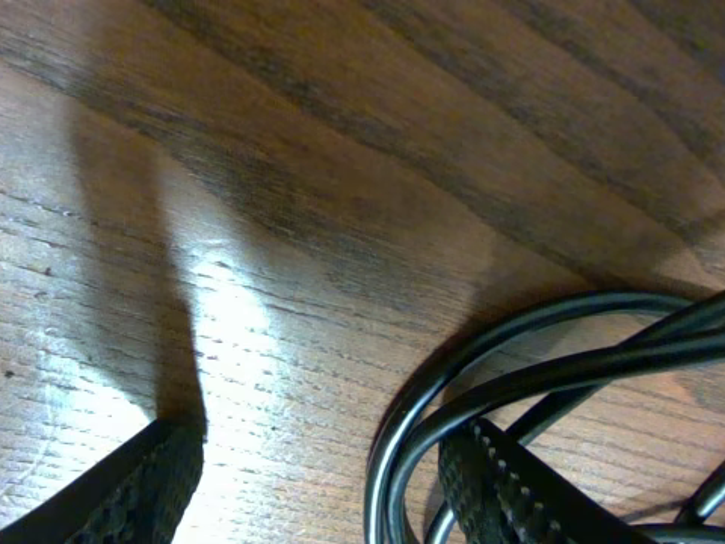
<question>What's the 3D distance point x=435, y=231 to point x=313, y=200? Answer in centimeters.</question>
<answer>2.1 centimeters</answer>
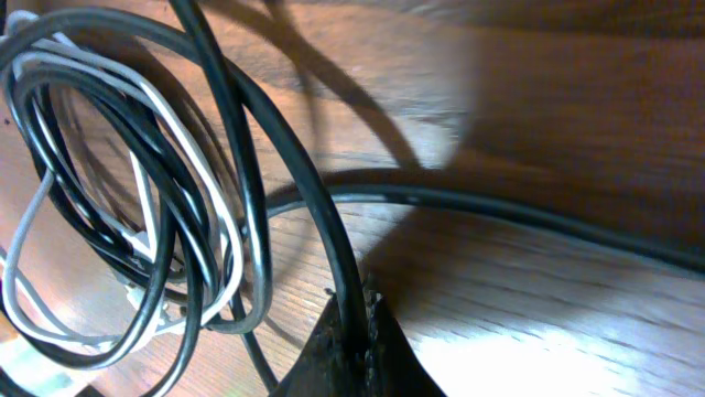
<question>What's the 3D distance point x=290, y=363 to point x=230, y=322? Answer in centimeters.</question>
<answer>3.4 centimeters</answer>
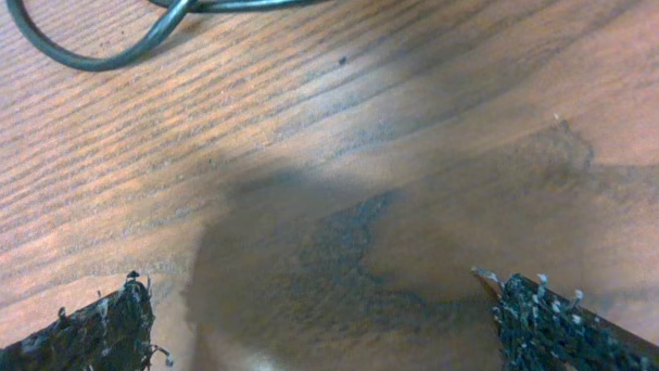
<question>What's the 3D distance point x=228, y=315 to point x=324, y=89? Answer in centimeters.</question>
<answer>7.5 centimeters</answer>
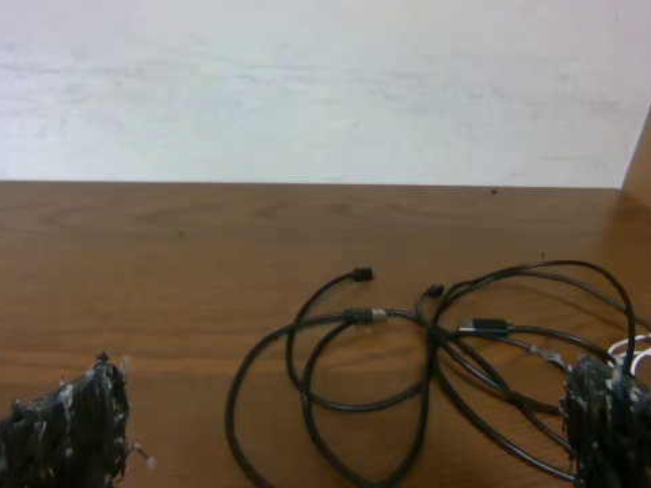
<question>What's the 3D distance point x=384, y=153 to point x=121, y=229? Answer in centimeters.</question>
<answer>34.7 centimeters</answer>
